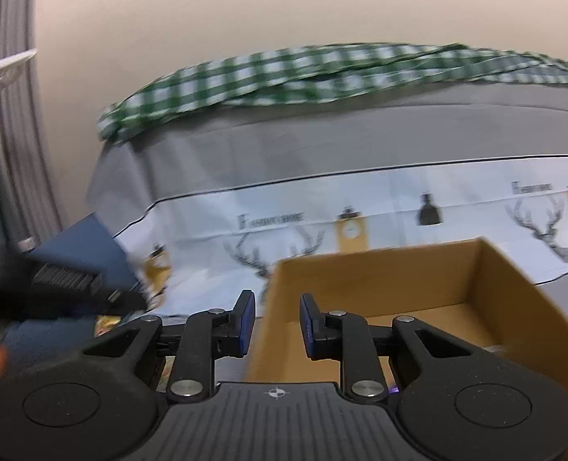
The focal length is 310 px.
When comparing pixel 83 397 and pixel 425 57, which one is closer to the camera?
pixel 83 397

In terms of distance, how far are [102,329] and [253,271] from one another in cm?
31.0

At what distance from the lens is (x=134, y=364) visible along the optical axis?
6.3 cm

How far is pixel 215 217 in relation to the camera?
602 mm

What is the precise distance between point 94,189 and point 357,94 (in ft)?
1.946

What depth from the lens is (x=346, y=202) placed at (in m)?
0.590

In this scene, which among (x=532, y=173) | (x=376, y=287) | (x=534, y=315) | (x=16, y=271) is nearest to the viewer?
(x=16, y=271)

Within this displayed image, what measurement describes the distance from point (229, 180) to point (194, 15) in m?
0.487

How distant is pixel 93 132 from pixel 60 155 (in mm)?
175

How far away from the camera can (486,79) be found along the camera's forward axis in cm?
52.8

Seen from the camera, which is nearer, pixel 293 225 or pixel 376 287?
pixel 376 287

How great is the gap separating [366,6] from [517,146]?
50.6cm

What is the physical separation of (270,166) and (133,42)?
56.9 centimetres

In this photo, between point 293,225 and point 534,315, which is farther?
point 293,225

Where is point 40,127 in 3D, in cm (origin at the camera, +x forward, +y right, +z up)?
(74.0, -80.8, 34.4)

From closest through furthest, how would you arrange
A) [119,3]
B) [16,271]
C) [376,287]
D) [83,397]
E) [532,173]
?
[83,397]
[16,271]
[376,287]
[532,173]
[119,3]

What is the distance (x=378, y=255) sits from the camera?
14.24 inches

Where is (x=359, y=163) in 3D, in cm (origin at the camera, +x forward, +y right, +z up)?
(58.4, 15.0, 13.2)

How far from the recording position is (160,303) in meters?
0.520

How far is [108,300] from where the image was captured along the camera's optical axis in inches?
7.15

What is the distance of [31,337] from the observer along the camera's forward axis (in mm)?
269

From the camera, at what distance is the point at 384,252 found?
1.181 feet

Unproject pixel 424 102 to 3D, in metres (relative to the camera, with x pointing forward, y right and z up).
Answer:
(0.554, 0.294, 0.266)
